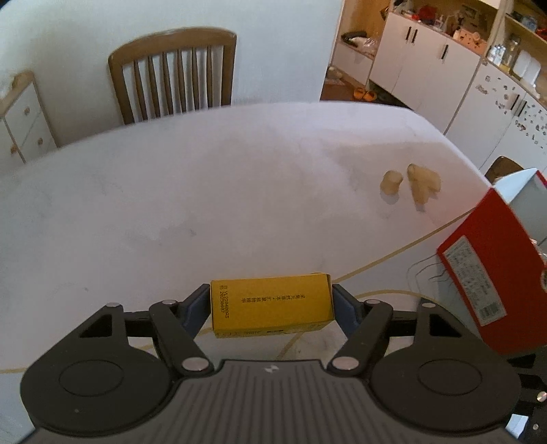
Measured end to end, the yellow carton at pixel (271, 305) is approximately 6.6 centimeters.
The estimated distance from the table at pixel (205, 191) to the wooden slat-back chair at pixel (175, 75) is 81.2 centimeters.
